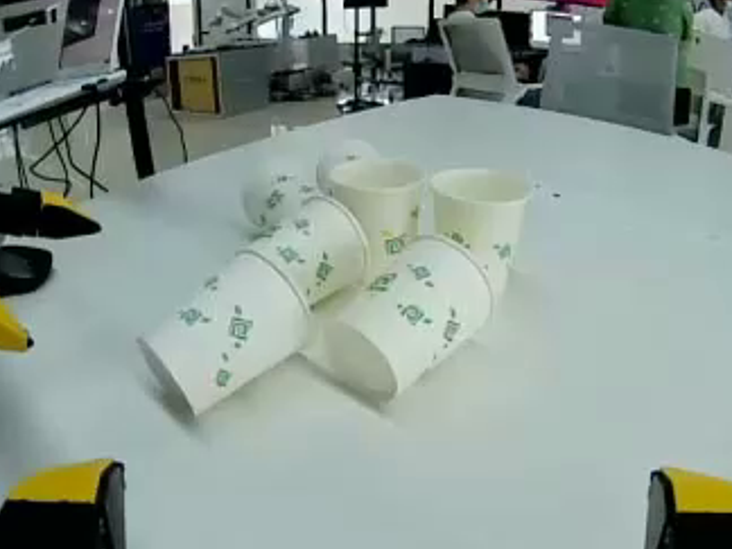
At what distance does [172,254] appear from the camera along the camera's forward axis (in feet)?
1.41

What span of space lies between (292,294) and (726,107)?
280.3cm

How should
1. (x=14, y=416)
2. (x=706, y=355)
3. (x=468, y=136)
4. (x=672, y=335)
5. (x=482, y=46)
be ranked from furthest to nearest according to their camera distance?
(x=482, y=46) → (x=468, y=136) → (x=672, y=335) → (x=706, y=355) → (x=14, y=416)

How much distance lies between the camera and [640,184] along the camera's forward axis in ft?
1.95

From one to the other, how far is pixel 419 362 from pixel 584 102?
1.45 metres

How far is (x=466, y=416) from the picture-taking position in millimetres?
252

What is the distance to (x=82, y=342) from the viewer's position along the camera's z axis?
0.31 meters

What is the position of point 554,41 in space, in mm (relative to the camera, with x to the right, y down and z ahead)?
(636, -780, 1378)

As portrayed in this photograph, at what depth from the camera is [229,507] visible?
0.20 metres

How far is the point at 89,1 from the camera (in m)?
0.61

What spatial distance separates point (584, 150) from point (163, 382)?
750 mm

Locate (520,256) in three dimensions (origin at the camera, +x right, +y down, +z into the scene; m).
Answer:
(0.139, -0.015, 0.413)

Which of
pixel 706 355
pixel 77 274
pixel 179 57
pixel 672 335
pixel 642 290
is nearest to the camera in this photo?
pixel 706 355

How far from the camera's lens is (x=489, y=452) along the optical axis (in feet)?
0.75

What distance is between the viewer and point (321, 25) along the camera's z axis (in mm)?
5064

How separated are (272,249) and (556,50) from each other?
1.48 meters

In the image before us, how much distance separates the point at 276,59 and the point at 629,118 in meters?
4.38

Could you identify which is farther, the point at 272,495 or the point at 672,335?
the point at 672,335

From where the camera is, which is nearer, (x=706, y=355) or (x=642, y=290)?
(x=706, y=355)

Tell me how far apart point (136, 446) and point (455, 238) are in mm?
243

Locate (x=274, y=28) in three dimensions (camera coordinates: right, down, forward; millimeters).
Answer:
(-1098, -2865, 4974)

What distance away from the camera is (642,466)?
20.6 centimetres

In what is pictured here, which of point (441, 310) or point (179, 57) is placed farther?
point (179, 57)
